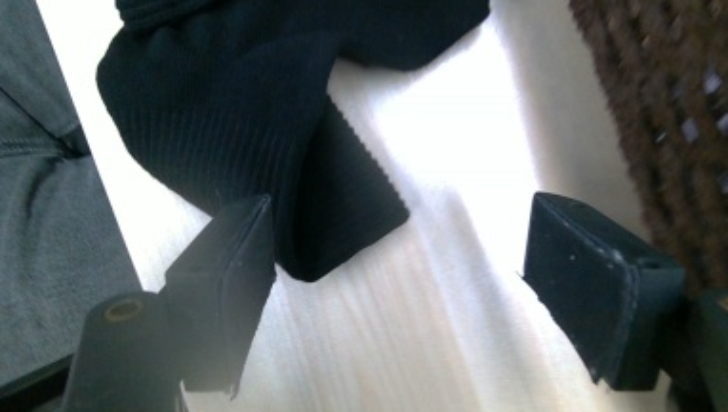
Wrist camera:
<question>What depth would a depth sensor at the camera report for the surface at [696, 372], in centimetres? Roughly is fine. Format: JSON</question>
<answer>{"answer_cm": 6}</answer>
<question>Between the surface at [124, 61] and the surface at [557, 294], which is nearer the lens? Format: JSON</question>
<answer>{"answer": "surface at [557, 294]"}</answer>
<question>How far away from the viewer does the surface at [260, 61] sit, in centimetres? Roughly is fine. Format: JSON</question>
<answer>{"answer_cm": 13}</answer>
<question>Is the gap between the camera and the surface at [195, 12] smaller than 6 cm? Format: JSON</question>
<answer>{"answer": false}</answer>
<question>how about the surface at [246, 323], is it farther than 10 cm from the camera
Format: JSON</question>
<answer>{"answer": false}</answer>
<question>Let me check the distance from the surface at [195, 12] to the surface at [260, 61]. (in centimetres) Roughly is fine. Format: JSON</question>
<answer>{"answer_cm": 3}</answer>
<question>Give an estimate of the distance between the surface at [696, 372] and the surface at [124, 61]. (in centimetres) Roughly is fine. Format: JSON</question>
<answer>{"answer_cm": 17}</answer>
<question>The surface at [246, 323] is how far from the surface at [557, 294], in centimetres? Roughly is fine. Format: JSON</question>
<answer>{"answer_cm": 6}</answer>
